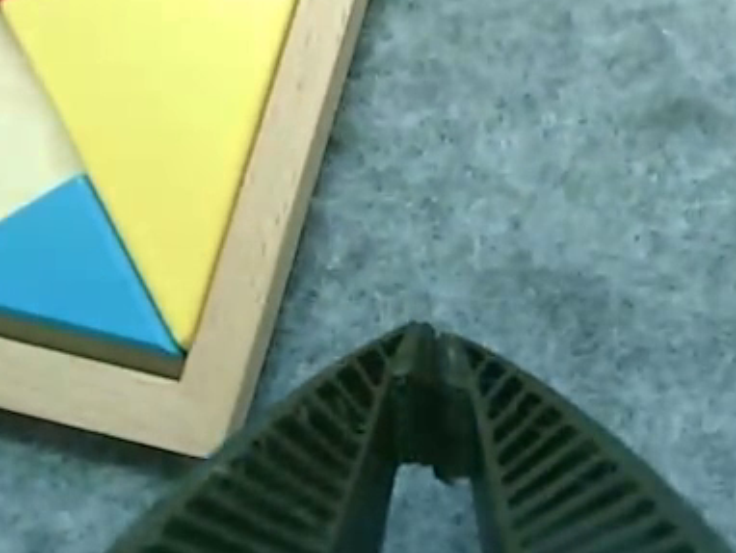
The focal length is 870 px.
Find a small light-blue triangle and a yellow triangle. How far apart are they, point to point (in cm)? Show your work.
Small light-blue triangle: at (52, 264), depth: about 13.3 cm
Yellow triangle: at (151, 37), depth: about 14.1 cm
Offset in the image plane: about 3.8 cm
Depth offset = 14.1 - 13.3 = 0.8 cm
Straight-line distance = sqrt(offset in the image plane^2 + depth offset^2) = sqrt(3.8^2 + 0.8^2) = 3.9 cm
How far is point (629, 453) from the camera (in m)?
0.099
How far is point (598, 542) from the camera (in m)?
0.086
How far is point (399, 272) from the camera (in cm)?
14.1
